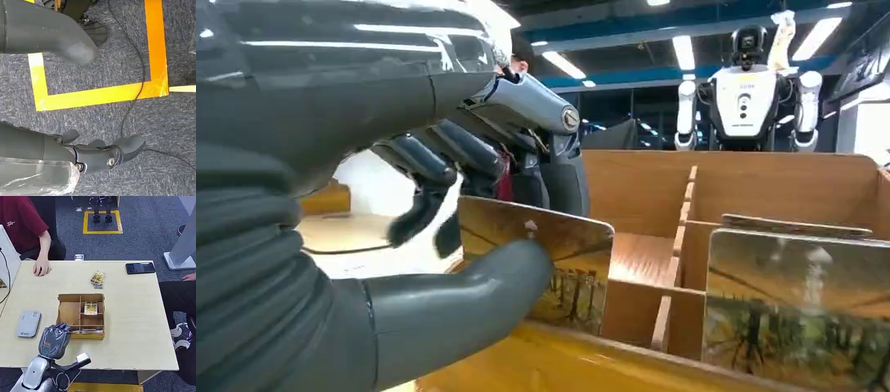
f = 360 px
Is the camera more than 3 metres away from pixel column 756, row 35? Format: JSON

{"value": false}

